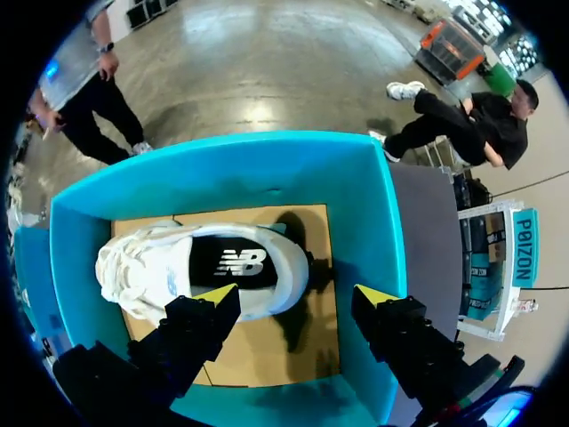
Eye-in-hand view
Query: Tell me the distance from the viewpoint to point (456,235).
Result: 29.5 centimetres
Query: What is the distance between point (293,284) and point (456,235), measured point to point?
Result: 39.1 centimetres
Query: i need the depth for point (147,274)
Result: 11.7 centimetres
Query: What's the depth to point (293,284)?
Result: 11.3 centimetres
